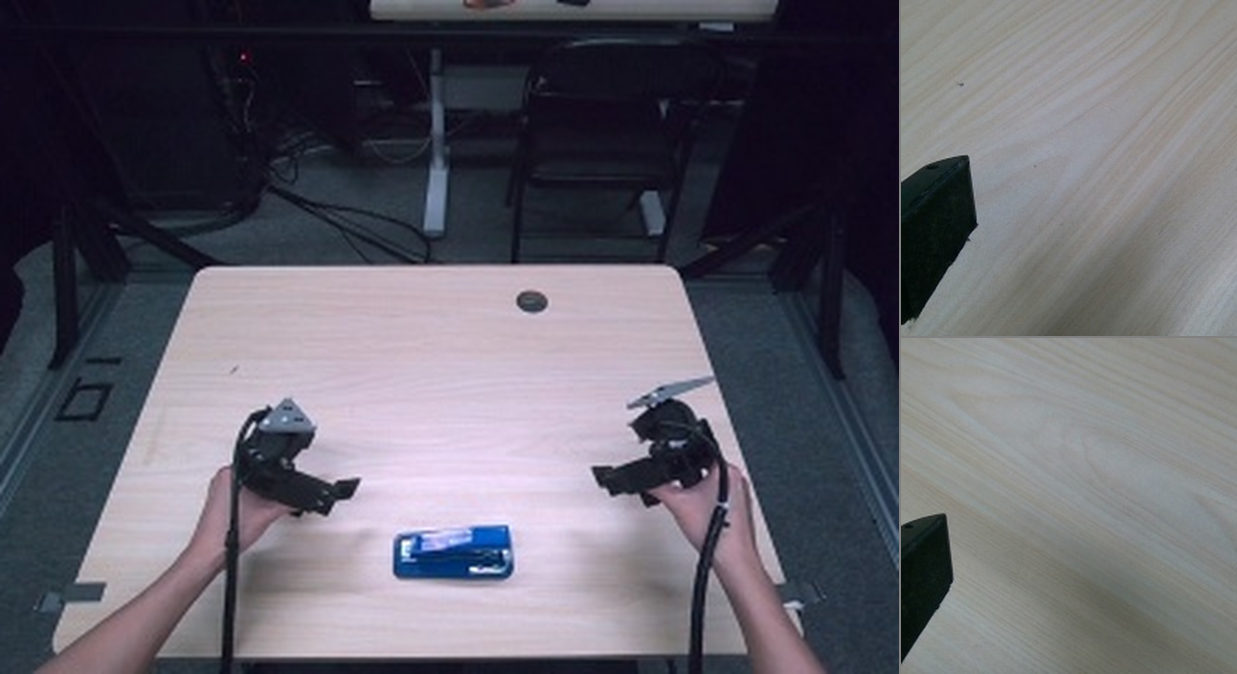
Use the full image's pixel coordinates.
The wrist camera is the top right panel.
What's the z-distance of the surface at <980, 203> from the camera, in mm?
144 mm.
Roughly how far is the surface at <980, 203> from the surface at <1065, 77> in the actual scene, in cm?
8.5 cm.
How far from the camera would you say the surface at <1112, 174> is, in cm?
15.2 cm.
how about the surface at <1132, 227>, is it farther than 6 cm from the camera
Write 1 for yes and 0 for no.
1
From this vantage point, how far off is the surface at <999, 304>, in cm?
12.7 cm.
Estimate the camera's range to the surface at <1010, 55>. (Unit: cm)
18.2 cm.
